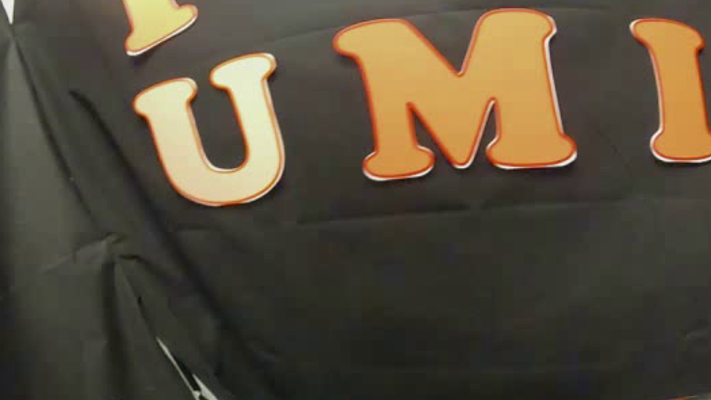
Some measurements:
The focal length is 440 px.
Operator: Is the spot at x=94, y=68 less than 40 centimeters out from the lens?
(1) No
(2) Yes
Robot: 1
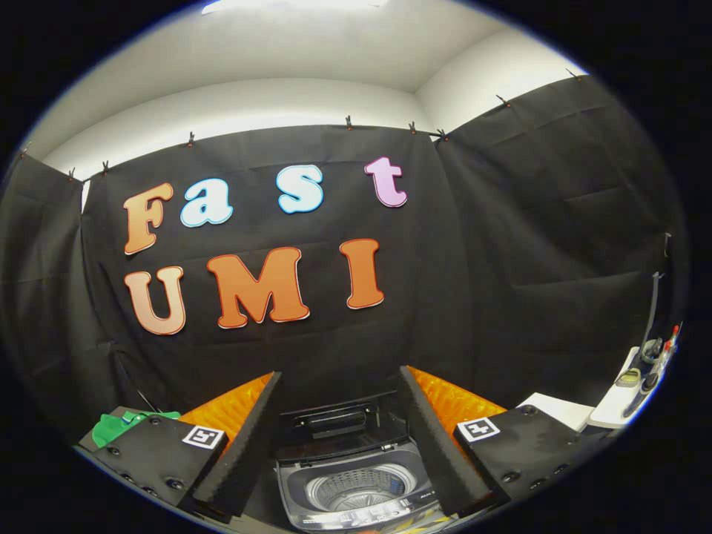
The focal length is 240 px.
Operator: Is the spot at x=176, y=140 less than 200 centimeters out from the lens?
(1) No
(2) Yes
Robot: 2
